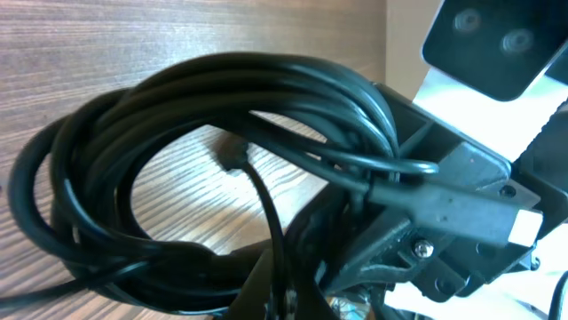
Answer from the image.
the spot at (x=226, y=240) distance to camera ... 14.1 inches.
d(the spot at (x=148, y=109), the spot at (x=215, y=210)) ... 10.8 inches.
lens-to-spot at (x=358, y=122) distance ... 3.1 inches.
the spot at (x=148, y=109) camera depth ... 2.8 inches.
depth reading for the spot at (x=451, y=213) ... 3.8 inches.
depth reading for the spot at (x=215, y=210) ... 13.2 inches.
